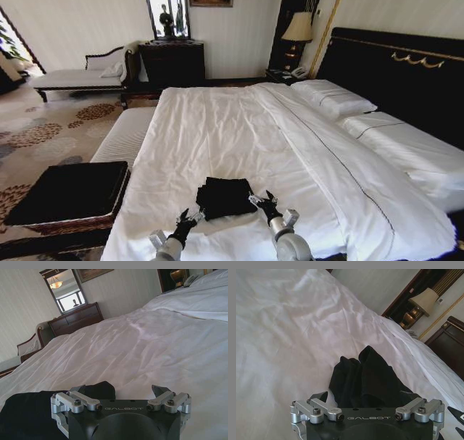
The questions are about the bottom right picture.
Which one is less deep in the scene, the spot at pixel <308, 293> or the spot at pixel <332, 351>? Reply in plain English. That would be the spot at pixel <332, 351>.
How far does the camera sit from the spot at pixel <413, 302>? Reply in plain English. Close to 8.2 feet.
is the camera less than 1.4 feet away from the spot at pixel <245, 301> yes
